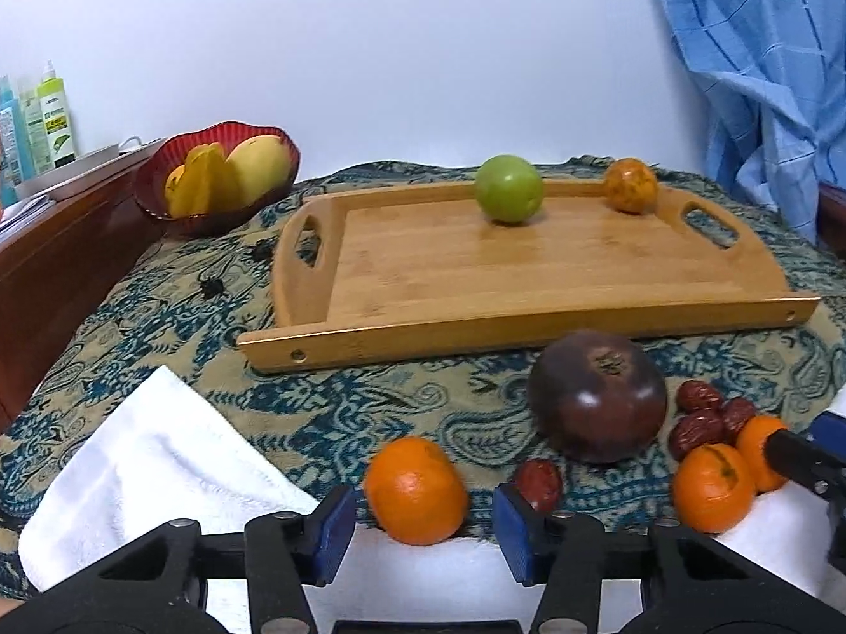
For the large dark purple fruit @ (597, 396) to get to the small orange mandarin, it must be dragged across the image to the left.
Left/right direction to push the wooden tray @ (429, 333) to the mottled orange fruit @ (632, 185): right.
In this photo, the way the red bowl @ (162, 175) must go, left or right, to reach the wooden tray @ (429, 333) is right.
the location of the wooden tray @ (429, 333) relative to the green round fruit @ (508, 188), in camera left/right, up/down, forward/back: 3 in to the left, 5 in down and 4 in back
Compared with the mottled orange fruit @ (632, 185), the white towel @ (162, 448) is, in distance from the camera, closer.
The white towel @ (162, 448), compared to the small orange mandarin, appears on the left side in the image.
